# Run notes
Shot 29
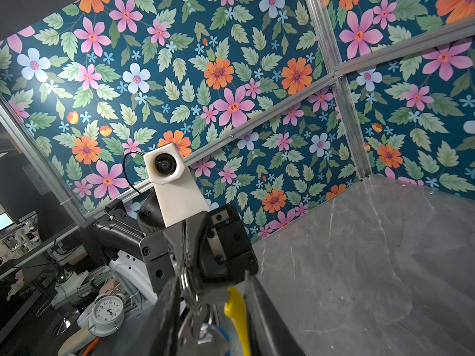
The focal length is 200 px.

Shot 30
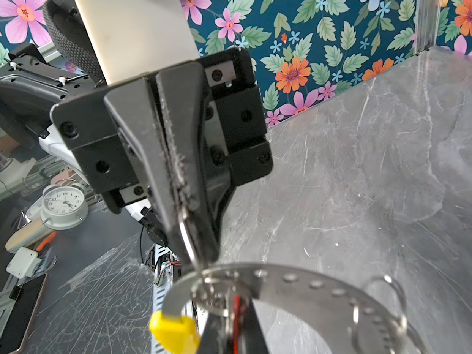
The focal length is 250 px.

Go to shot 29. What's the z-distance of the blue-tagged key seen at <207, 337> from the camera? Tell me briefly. 6.1 cm from the camera.
